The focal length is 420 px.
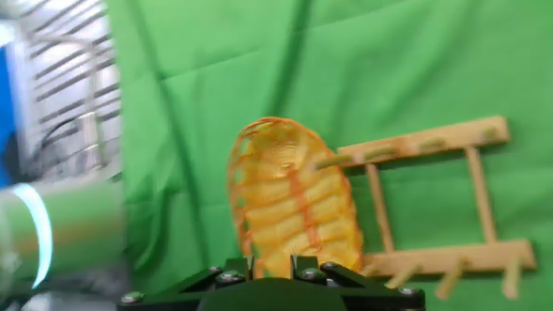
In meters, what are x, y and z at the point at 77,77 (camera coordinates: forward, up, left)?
(0.503, 0.092, 0.235)

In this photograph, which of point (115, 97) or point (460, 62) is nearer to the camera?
point (460, 62)

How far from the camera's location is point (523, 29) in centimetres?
23.2

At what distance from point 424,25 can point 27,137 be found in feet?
1.611

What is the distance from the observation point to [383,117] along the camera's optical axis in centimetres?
28.0

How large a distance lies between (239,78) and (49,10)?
339 mm

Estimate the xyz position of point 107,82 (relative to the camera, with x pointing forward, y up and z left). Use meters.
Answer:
(0.469, 0.081, 0.186)

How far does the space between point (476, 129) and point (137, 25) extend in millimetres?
321

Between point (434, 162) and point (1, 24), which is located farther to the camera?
point (1, 24)

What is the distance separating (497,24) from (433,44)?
0.117 feet

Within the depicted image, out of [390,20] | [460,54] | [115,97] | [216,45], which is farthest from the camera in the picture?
[115,97]

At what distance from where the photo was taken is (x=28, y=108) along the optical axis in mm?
538

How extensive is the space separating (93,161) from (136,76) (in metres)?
0.116

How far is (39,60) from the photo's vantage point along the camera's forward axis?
21.16 inches

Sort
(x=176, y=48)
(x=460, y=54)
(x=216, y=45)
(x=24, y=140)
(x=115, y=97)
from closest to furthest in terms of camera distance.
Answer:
(x=460, y=54), (x=216, y=45), (x=176, y=48), (x=115, y=97), (x=24, y=140)

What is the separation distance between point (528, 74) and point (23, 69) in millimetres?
564

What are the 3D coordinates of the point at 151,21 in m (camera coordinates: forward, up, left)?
(0.400, 0.127, 0.118)

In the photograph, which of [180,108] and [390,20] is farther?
[180,108]

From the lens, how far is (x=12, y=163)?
0.532m

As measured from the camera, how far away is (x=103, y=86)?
47.1 cm

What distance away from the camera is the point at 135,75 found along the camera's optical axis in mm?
416

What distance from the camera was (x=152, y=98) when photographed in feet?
1.317

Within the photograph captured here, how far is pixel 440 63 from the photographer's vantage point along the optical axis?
0.259m
